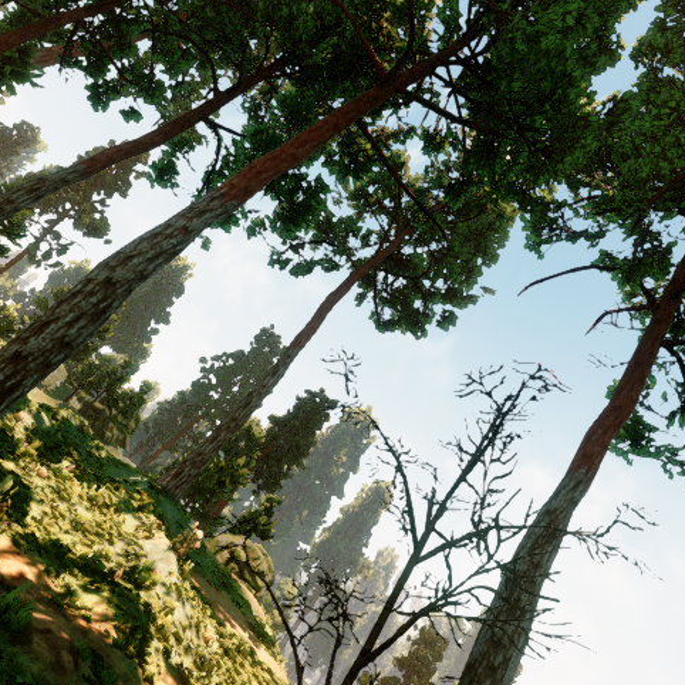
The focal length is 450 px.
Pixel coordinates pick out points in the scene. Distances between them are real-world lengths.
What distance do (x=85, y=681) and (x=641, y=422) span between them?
1457 cm

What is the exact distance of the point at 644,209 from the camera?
12430 mm

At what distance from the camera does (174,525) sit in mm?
15793

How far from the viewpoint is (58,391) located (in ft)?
149

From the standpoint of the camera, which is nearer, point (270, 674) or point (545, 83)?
point (545, 83)

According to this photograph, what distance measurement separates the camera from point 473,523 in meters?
5.38

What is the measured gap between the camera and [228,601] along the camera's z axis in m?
14.9

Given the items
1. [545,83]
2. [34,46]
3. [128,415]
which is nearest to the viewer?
[545,83]

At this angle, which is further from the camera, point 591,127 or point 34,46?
point 34,46

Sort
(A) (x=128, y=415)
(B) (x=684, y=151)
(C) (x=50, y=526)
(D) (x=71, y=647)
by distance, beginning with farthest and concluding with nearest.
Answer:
(A) (x=128, y=415) → (B) (x=684, y=151) → (C) (x=50, y=526) → (D) (x=71, y=647)

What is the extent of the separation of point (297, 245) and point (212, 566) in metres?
14.3

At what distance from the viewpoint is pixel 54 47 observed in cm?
3068

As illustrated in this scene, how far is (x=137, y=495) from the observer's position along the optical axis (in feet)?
47.1

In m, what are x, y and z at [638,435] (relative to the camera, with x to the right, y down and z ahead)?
(8.48, 2.61, 13.54)

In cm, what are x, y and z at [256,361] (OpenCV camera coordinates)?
(-1379, 278, 7215)

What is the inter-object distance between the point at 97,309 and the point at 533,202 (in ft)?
40.8

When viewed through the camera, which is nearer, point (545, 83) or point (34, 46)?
point (545, 83)

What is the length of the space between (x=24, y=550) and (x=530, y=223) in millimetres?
14787

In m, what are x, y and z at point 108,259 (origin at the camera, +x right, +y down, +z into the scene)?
(-4.15, -1.50, 7.84)

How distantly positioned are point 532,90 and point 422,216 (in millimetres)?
6542

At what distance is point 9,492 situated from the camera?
9.21 m

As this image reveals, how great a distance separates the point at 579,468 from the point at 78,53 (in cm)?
4065

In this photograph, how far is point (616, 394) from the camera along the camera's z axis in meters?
12.5
